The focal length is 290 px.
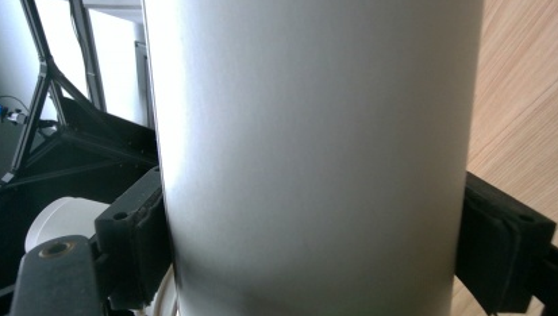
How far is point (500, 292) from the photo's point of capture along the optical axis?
67 mm

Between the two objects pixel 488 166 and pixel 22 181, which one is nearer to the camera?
pixel 488 166

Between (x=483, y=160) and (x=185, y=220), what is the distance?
0.874 feet

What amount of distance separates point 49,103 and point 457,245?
193.2 centimetres

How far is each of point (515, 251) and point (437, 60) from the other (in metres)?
0.045

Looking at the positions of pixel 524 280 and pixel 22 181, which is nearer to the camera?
pixel 524 280

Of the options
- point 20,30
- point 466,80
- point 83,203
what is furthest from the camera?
point 20,30

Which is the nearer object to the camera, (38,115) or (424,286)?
(424,286)

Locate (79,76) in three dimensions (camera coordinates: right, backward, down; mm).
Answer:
(-1136, -1647, -465)

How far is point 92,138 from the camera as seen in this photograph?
1.628 m

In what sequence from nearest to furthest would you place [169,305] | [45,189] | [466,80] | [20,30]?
[466,80]
[169,305]
[20,30]
[45,189]

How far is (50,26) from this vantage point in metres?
1.442

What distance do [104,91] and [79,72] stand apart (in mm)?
178

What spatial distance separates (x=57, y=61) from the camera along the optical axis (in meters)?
1.523

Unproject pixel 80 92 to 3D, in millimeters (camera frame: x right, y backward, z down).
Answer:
(-1069, -1563, -353)

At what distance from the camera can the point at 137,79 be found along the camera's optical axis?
171.8 centimetres

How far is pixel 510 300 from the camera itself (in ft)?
0.218

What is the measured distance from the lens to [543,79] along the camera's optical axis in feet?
0.696

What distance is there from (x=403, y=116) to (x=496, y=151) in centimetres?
23.8

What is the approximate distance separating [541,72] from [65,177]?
1890 mm

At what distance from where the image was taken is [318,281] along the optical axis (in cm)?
6.1

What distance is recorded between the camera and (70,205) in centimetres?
25.7

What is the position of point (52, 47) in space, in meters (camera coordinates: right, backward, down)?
(-1.159, -1.480, -0.563)
